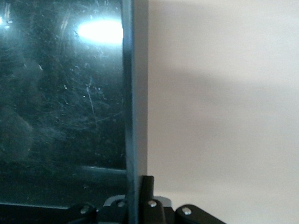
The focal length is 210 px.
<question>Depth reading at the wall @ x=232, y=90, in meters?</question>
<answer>0.276</answer>
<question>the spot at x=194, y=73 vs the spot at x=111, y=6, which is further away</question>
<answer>spot at x=194, y=73</answer>
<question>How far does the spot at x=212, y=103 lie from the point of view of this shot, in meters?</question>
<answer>0.282</answer>
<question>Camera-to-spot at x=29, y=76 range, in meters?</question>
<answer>0.192</answer>
